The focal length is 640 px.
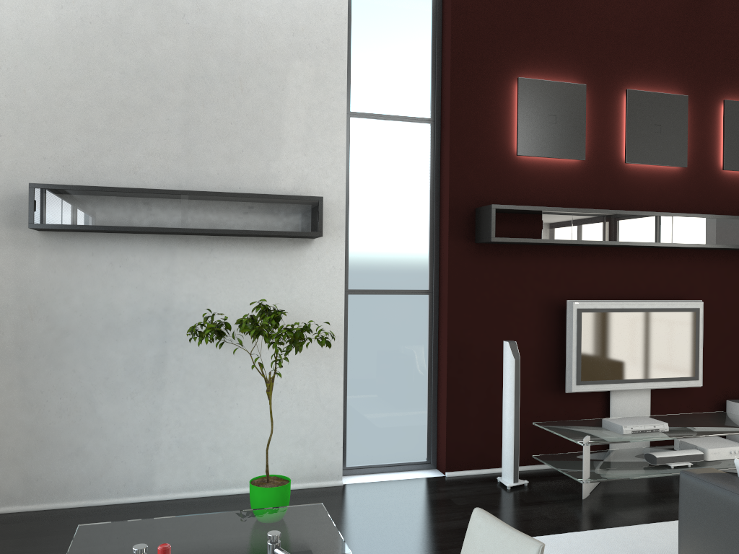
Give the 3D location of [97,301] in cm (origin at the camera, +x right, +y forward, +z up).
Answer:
(-198, 466, -18)

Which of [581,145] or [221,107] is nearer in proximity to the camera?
[221,107]

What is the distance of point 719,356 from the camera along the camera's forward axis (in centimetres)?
622

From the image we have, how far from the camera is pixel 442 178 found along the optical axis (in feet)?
18.3

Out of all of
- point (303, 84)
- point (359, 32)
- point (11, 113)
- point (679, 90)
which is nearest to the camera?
point (11, 113)

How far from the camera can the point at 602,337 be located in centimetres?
562

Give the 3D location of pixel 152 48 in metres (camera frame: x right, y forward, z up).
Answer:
(-1.61, 4.76, 1.70)

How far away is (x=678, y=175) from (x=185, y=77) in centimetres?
452

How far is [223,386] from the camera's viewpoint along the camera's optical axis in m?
4.91

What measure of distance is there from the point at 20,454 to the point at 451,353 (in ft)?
11.0

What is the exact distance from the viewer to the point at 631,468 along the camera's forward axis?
5.23m

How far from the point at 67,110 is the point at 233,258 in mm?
1574

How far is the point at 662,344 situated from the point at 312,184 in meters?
3.46

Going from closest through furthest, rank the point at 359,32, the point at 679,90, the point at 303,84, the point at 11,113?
the point at 11,113
the point at 303,84
the point at 359,32
the point at 679,90

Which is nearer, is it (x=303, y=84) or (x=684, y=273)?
(x=303, y=84)

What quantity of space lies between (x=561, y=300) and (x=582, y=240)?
1.98ft

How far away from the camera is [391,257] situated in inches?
217

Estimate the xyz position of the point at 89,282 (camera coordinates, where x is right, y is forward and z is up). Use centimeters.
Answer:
(-203, 464, -4)

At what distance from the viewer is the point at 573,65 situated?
226 inches

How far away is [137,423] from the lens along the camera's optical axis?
4738 millimetres

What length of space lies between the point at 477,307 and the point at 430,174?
1232 millimetres

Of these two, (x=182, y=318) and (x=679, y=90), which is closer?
(x=182, y=318)

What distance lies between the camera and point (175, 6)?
4797 mm
